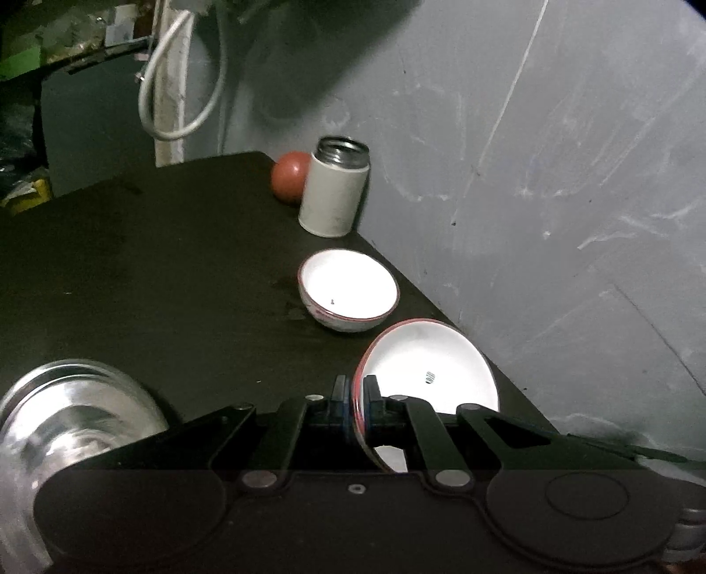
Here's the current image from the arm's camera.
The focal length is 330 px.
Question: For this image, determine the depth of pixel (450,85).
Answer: 24.3 cm

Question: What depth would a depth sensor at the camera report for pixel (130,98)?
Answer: 65.3 cm

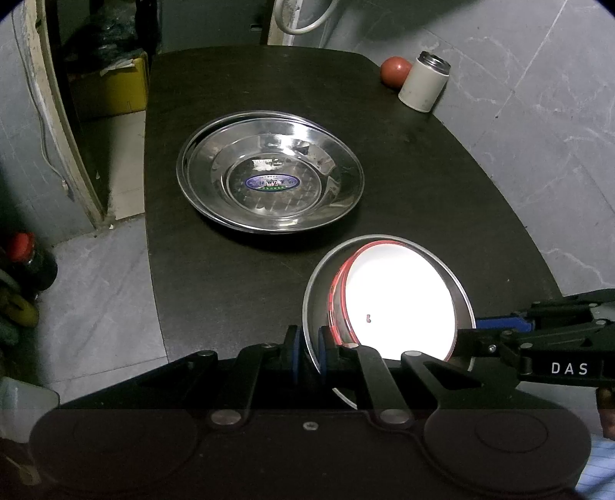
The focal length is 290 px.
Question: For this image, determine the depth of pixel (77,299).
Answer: 80.5 cm

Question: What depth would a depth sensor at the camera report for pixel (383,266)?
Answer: 18.0 cm

